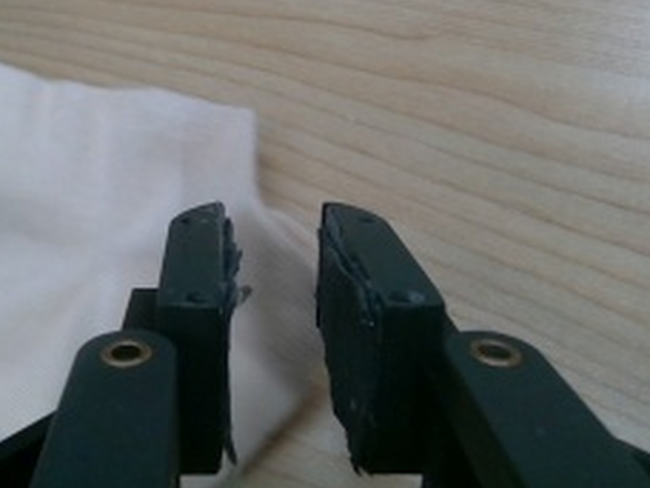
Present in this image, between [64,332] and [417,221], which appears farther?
[417,221]

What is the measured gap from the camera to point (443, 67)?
168 millimetres

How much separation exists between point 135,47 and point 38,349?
107 mm

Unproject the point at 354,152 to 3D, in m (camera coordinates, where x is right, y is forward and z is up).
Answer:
(0.007, 0.155, 0.023)

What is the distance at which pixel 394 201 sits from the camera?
0.147 m

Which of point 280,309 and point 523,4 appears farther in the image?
point 523,4

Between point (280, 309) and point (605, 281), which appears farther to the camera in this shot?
point (605, 281)

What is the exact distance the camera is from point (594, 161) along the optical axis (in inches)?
5.87

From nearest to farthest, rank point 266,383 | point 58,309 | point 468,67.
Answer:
point 266,383 → point 58,309 → point 468,67

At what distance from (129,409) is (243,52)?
13.9cm

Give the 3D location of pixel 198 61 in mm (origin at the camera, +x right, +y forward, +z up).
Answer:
(-37, 178, 54)

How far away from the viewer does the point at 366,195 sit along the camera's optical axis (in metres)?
0.149

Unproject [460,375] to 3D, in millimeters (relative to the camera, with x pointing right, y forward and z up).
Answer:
(14, 70, -14)

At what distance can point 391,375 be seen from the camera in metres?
0.076

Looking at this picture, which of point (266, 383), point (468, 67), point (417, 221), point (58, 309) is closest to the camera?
point (266, 383)

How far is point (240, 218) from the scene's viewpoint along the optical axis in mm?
120

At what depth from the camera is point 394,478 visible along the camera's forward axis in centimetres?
11.6

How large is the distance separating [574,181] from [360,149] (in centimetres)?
4.8

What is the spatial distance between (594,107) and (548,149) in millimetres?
17

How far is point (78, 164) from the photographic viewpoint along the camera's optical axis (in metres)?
0.145

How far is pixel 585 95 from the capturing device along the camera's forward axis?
6.26 inches

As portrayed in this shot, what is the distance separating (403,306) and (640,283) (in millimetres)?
79

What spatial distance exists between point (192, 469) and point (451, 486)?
0.030 m
